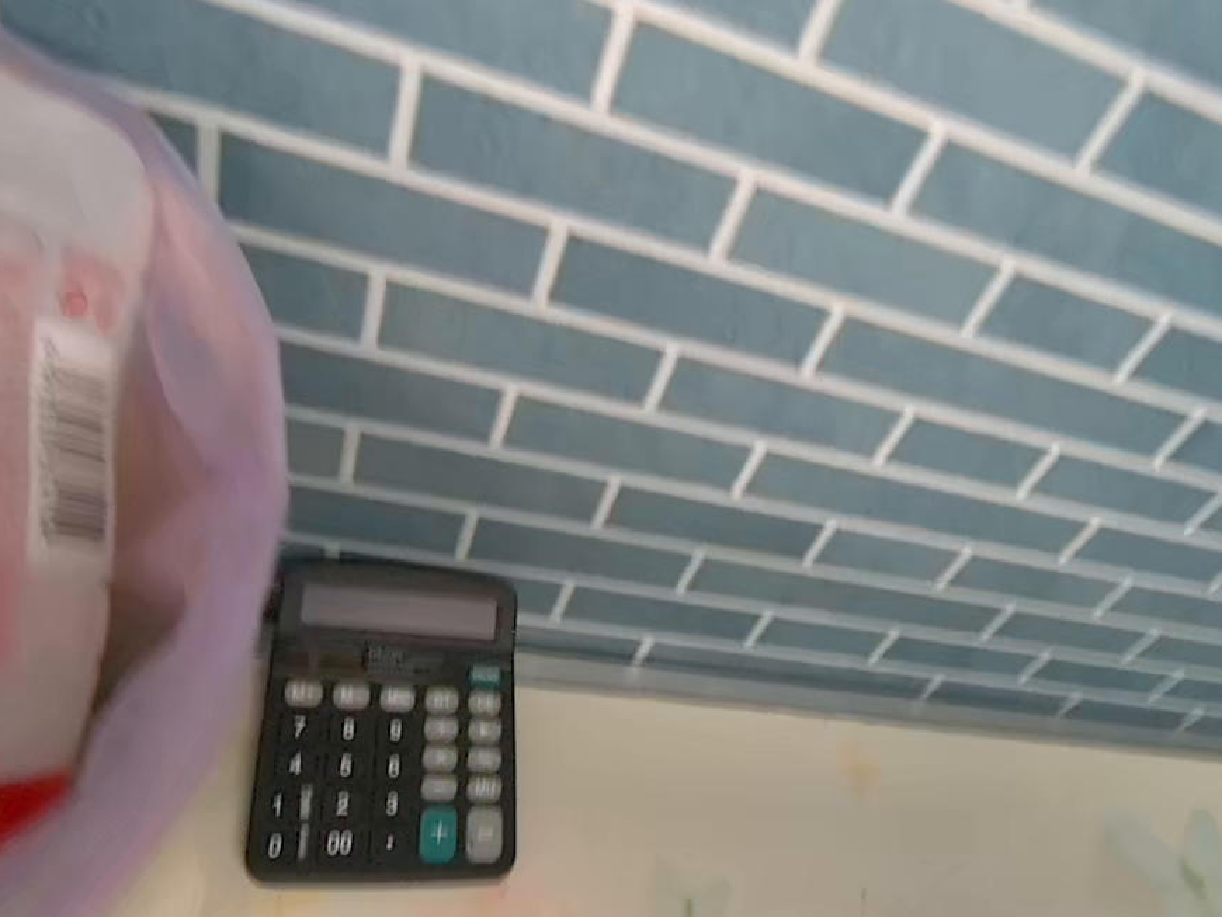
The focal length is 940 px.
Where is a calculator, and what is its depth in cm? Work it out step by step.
Location: (385, 780)
Opposite edges: (381, 562), (381, 882)
Size in pixels = 882 - 562 = 320 px
Real size ≈ 14.8 cm
Depth = focal length * real size / size in pixels = 940 * 14.8 / 320 = 43.5 cm
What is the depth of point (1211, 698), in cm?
73.7
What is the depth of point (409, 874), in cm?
43.5
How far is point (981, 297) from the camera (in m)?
0.424
